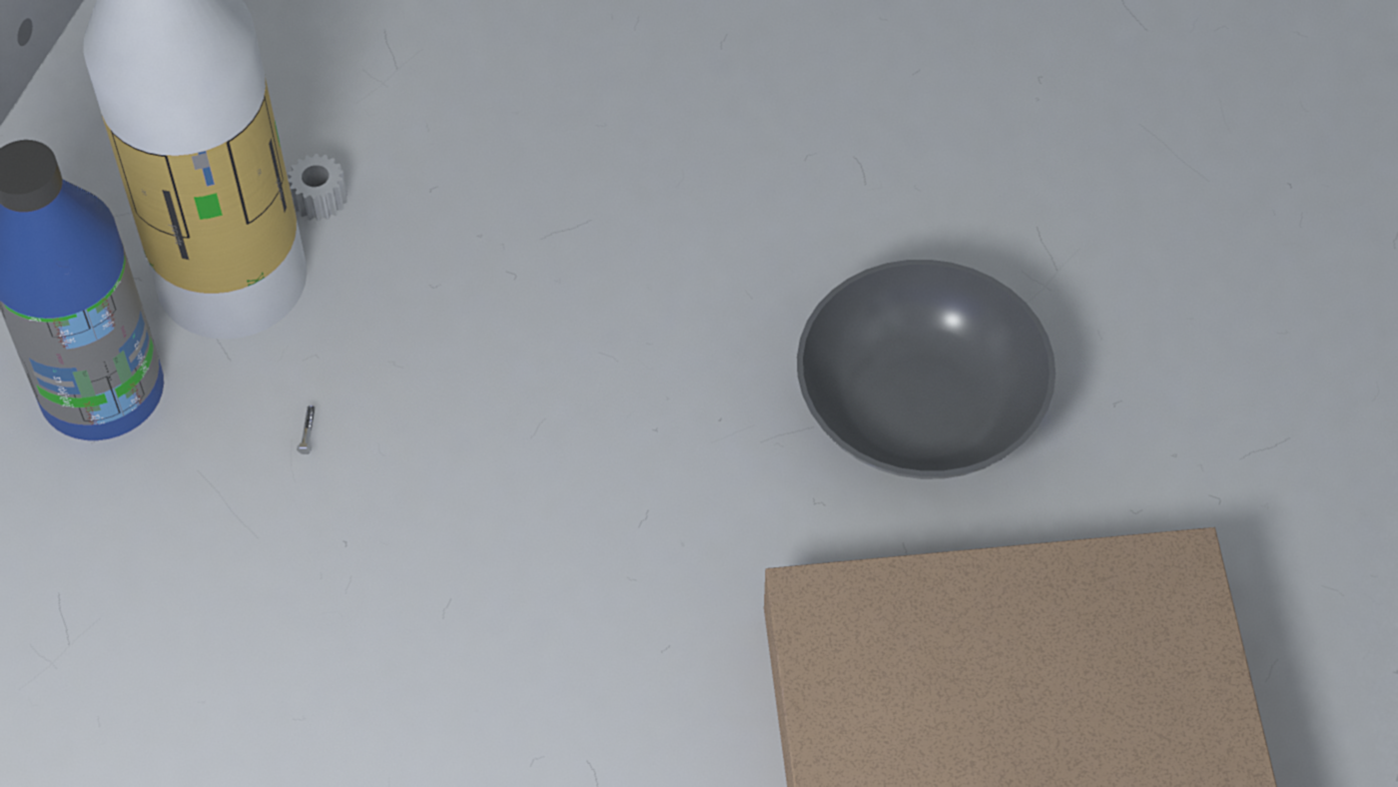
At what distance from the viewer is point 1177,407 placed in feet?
4.246

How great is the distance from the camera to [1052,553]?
120.4cm

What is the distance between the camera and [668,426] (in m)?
1.289

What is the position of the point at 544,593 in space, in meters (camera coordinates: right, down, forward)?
(-0.072, 0.094, 1.240)

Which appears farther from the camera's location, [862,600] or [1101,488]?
[1101,488]

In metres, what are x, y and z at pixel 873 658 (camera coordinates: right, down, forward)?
(0.078, 0.118, 1.176)

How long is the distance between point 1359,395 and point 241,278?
0.549 metres

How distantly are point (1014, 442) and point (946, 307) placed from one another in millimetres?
91

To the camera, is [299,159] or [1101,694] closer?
[1101,694]

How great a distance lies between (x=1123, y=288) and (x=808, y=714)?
30.8cm

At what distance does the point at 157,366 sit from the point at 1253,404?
53.6cm

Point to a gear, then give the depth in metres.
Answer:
(318, 187), 1.342 metres

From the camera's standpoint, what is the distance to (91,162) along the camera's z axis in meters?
1.375

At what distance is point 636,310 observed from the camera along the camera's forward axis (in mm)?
1325

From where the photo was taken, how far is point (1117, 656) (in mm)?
1176

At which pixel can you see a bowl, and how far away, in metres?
(926, 369), 1.302 metres

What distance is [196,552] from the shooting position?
1.252 m

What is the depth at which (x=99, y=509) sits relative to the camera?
4.147 feet
